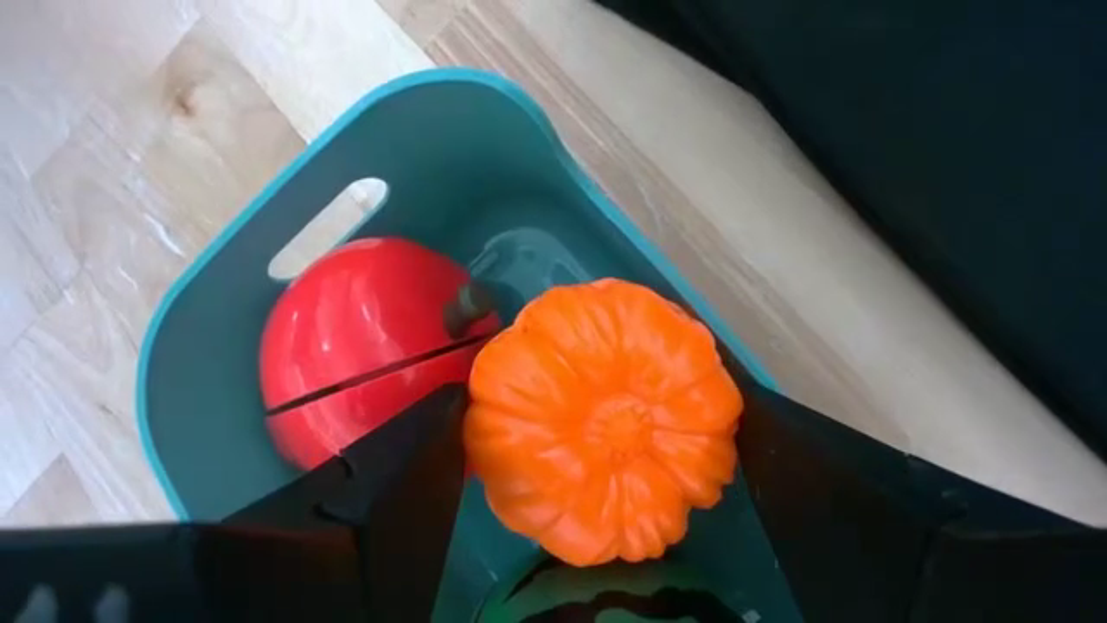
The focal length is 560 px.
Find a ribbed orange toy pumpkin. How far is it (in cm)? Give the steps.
Pixel: (601, 421)
Edges: (503, 522), (701, 324)
Apparent size = sqrt((701 - 503)^2 + (522 - 324)^2) = 280 px
Actual size ≈ 5.0 cm
Distance from the camera = focal length * actual size / apparent size = 560 * 5.0 / 280 = 10.0 cm
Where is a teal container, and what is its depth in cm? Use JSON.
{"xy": [493, 198], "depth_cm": 14.8}
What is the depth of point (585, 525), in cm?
9.6
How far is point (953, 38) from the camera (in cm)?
12.6
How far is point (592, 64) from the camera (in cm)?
16.2
